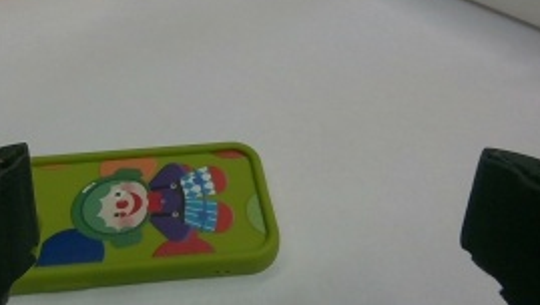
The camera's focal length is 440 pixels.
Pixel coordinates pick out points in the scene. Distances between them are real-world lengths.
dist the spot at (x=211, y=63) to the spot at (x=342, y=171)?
Measured point to point, the spot at (x=211, y=63) and the spot at (x=342, y=171) are 130 millimeters apart.
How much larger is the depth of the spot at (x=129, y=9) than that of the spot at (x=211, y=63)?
The spot at (x=129, y=9) sits deeper in the scene than the spot at (x=211, y=63), by 50 millimeters.
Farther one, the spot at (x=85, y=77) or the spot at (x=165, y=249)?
Of the spot at (x=85, y=77) and the spot at (x=165, y=249), the more remote from the camera is the spot at (x=85, y=77).
